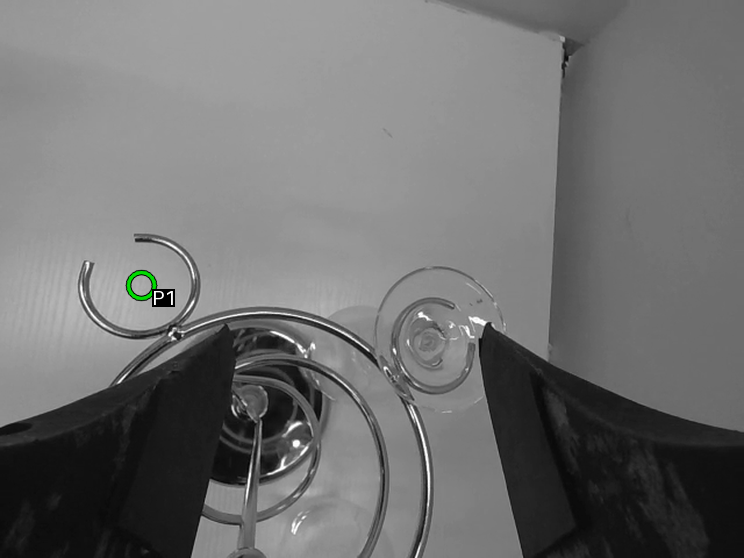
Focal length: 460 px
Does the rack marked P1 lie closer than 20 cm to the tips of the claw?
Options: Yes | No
No

